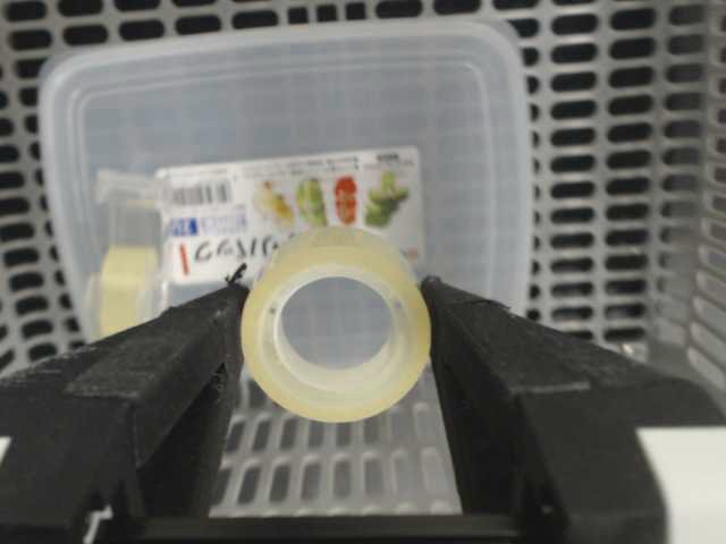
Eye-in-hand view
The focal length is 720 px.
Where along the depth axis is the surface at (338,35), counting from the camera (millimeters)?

About 301 mm.

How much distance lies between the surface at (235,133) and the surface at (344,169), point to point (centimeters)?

I get 5 cm.

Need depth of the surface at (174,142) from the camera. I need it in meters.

It's roughly 0.31 m from the lens.

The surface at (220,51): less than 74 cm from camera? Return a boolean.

True

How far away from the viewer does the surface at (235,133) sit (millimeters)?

Depth: 311 mm.

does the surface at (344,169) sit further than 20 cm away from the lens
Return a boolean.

True

